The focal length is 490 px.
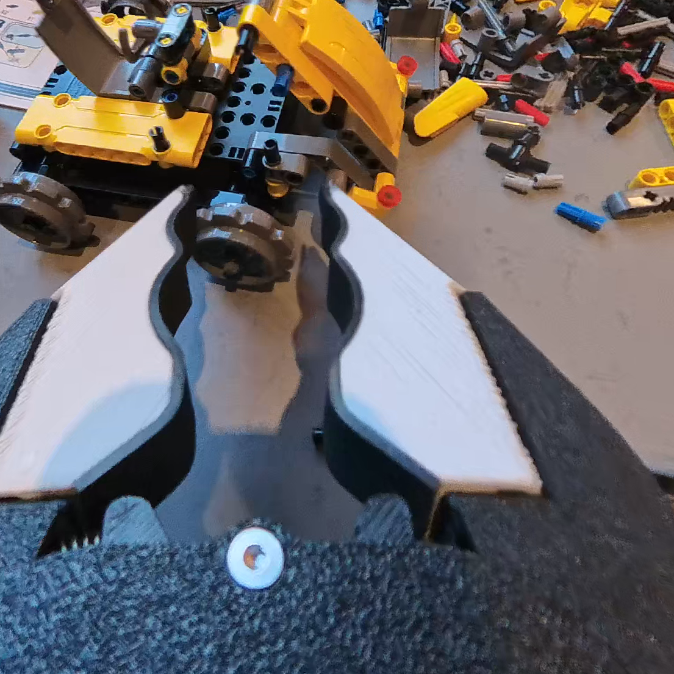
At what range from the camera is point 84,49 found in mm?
156

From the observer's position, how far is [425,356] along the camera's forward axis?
8.7cm

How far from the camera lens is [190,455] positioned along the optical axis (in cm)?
7.9

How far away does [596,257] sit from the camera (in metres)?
0.19

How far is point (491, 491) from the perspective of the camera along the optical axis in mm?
71

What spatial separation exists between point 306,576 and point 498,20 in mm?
251

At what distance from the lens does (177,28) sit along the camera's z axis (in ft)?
0.46

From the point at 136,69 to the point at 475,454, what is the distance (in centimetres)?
16.2

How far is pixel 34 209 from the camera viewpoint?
15.4 centimetres

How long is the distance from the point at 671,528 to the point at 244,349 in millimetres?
129

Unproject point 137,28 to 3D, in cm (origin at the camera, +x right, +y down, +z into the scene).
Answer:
(-7.3, -11.3, 15.4)

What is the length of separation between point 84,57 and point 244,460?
156mm

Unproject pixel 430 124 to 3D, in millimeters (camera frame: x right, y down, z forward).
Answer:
(38, -90, 201)

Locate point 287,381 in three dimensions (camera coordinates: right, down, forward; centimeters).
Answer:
(-1.9, 1.4, 17.3)

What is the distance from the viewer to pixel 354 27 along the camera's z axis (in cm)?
14.8

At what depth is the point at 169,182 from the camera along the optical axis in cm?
16.7
